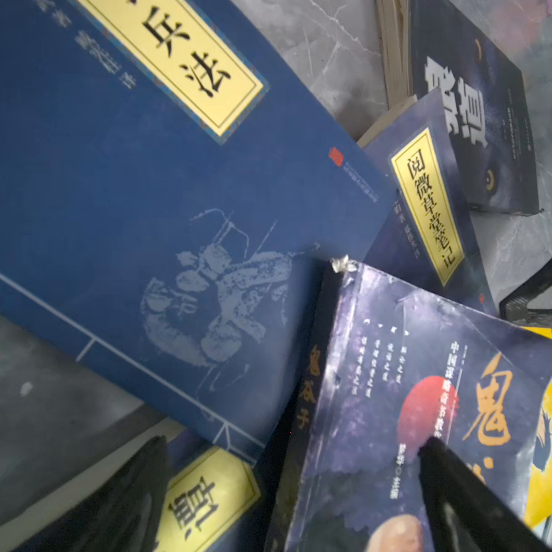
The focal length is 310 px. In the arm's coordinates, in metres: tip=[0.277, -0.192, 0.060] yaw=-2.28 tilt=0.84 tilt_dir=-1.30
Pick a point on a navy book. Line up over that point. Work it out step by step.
Navy book: at (117, 173)
Going straight down, the gripper lands at: (270, 435)
Offset right in the image ~ -0.056 m
Offset up in the image ~ 0.081 m
Image right, in the arm's axes = (cos(yaw), sin(yaw)) = (cos(-2.28), sin(-2.28)) = (-0.651, -0.759)
Image up, in the arm's axes = (-sin(yaw), cos(yaw)) = (0.759, -0.651)
Move = offset right * image right + offset up * image up = -0.056 * (-0.651, -0.759) + 0.081 * (0.759, -0.651) = (0.098, -0.010) m
New position = tip + move = (0.277, -0.192) + (0.098, -0.010) = (0.375, -0.202) m
Length of the move = sqrt(0.098**2 + (-0.010)**2) = 0.099 m
Lined up already (within 0.02 m)? 0.099 >= 0.02, so no
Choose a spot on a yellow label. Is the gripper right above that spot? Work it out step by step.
Yellow label: at (414, 163)
Going straight down, the gripper lands at: (270, 435)
Offset right in the image ~ 0.088 m
Offset up in the image ~ 0.127 m
Image right, in the arm's axes = (cos(yaw), sin(yaw)) = (cos(-2.28), sin(-2.28)) = (-0.651, -0.759)
Image up, in the arm's axes = (-sin(yaw), cos(yaw)) = (0.759, -0.651)
Move = offset right * image right + offset up * image up = 0.088 * (-0.651, -0.759) + 0.127 * (0.759, -0.651) = (0.039, -0.149) m
New position = tip + move = (0.277, -0.192) + (0.039, -0.149) = (0.316, -0.341) m
Length of the move = sqrt(0.039**2 + (-0.149)**2) = 0.154 m
Lined up (within 0.02 m)? 0.154 >= 0.02, so no
